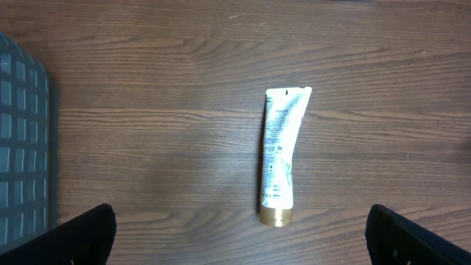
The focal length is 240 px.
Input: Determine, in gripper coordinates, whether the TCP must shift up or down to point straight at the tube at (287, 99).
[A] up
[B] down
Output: [B] down
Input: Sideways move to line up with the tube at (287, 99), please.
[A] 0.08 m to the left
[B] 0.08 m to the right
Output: [B] 0.08 m to the right
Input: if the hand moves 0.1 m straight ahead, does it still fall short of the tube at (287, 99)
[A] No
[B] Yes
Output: [B] Yes
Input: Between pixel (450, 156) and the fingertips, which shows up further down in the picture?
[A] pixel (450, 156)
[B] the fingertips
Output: [B] the fingertips
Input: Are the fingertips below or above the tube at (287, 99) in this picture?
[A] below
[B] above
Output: [A] below
